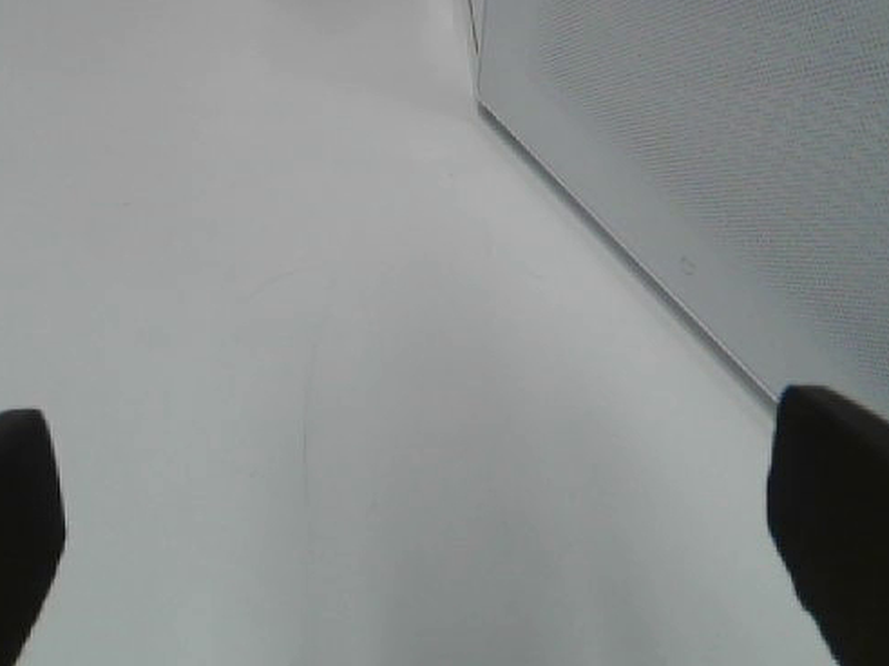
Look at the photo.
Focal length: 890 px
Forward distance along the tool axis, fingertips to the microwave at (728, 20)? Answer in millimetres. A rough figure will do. 250
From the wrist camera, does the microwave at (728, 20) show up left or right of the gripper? right
